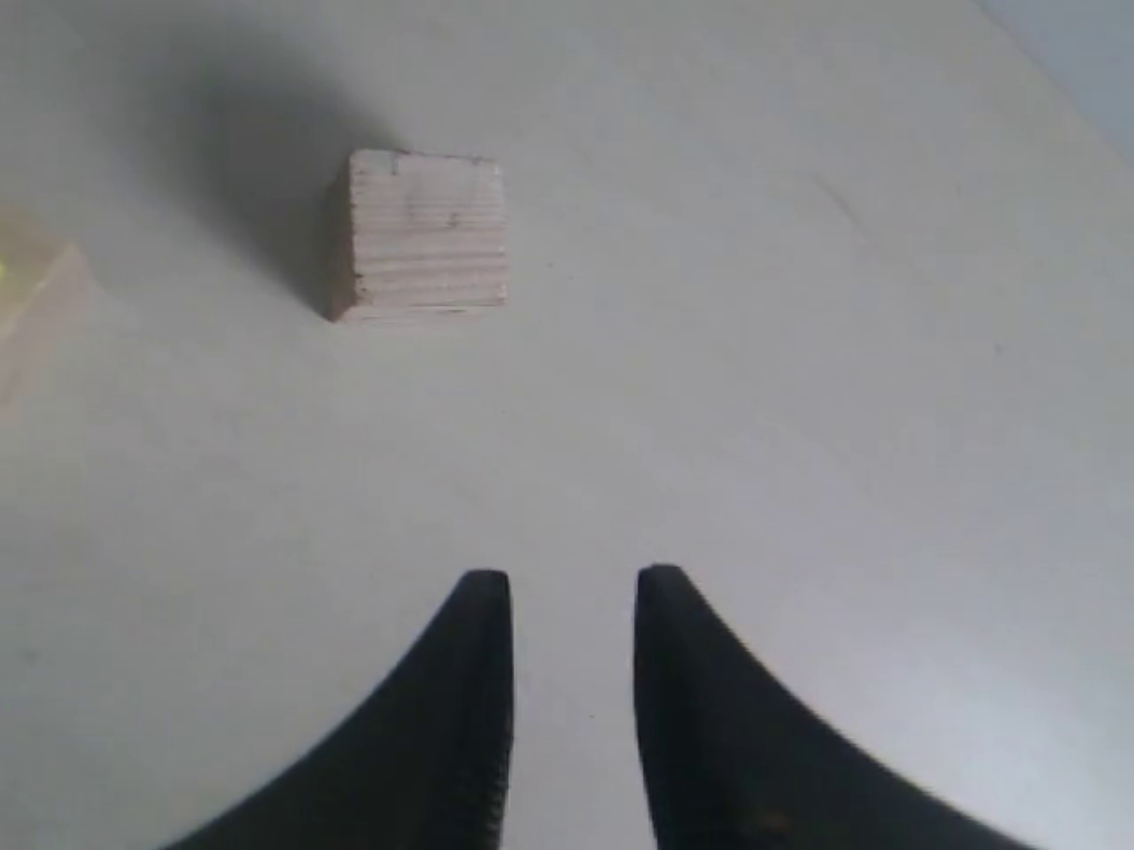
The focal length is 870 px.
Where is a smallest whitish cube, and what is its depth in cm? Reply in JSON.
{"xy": [419, 220], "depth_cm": 28.3}
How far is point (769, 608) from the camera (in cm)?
38.5
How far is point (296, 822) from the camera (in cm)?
6.1
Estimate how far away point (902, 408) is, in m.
0.420
